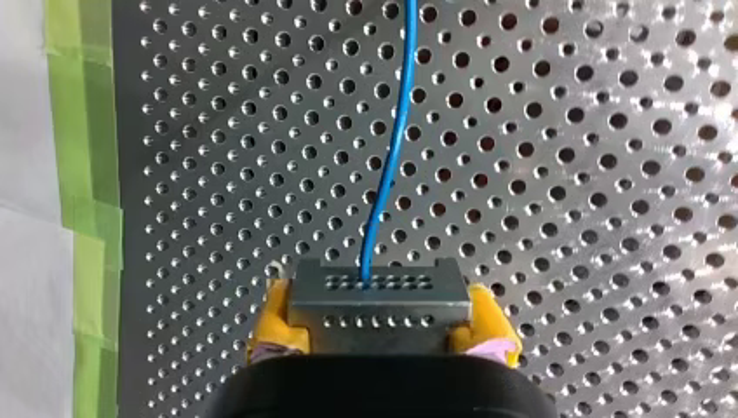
Is the green tape located at 82,175 located more distant from the camera compared to the perforated desk located at 611,175?
(a) No
(b) Yes
Answer: b
Pick the farther one: the spot at 174,277 or the spot at 636,330.
(a) the spot at 174,277
(b) the spot at 636,330
Answer: a
What distance separates the spot at 483,46 from the camera?
(a) 231 centimetres
(b) 55 centimetres
(c) 27 centimetres
(d) 113 centimetres
Answer: c
